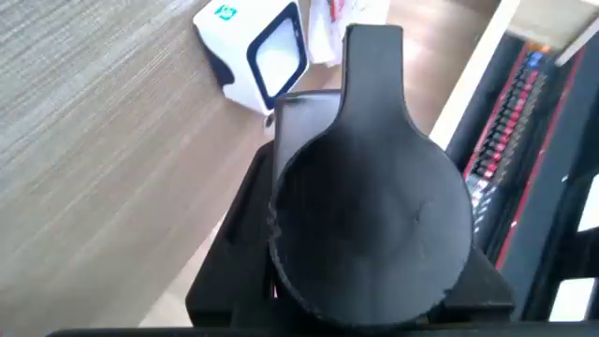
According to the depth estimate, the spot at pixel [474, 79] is 0.409m from the camera.
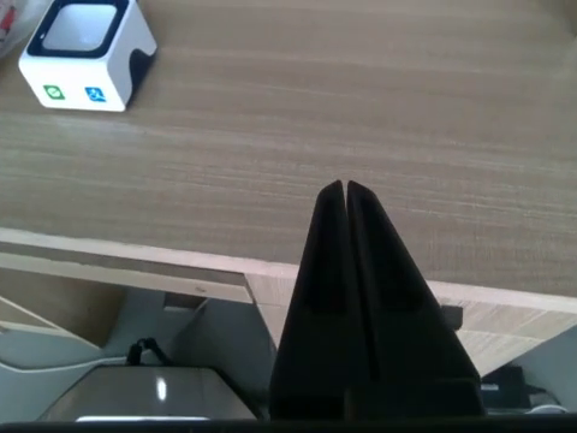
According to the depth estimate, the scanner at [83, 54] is 0.406m from the camera.
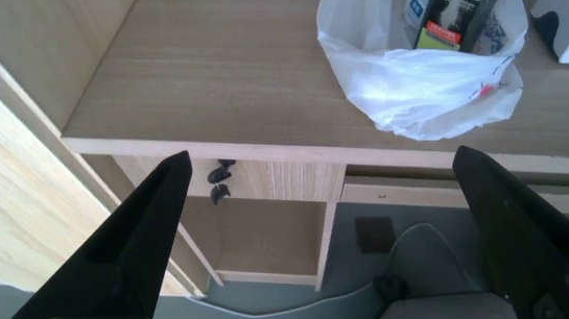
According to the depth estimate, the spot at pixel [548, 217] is 0.088m from the camera.
